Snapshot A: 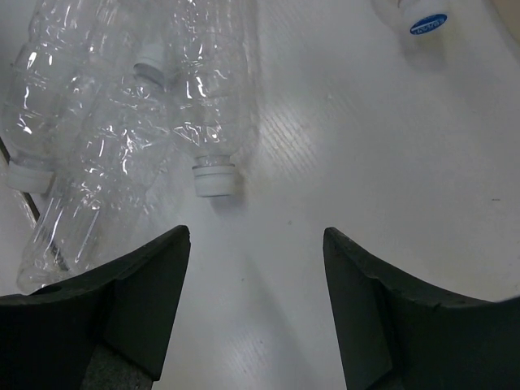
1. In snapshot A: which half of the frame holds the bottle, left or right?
Left.
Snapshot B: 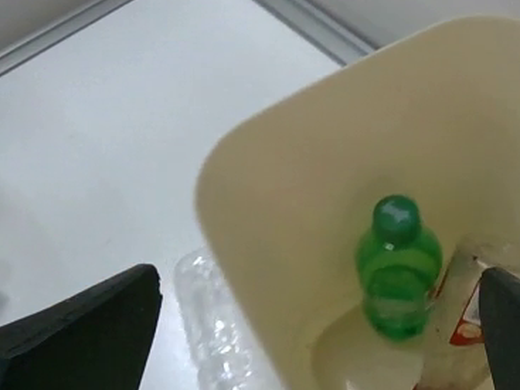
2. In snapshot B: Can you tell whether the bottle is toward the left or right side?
Right.
